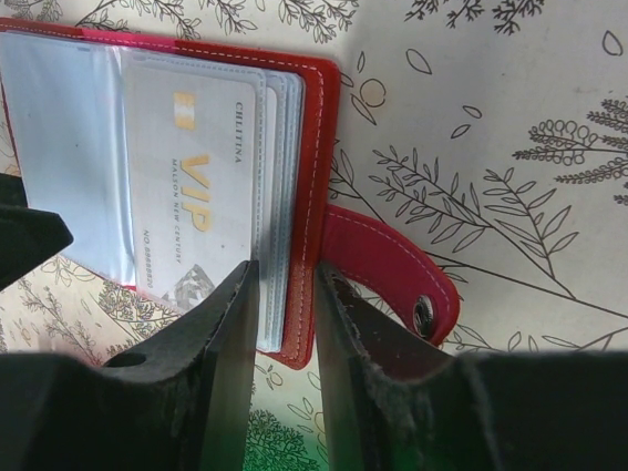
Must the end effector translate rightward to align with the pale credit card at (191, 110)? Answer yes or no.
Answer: No
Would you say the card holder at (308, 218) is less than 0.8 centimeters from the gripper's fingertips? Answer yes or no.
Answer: No
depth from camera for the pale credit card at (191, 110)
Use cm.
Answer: About 14.8 centimeters
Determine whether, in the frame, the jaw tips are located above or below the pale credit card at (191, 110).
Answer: Below
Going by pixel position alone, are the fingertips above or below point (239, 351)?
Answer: Above
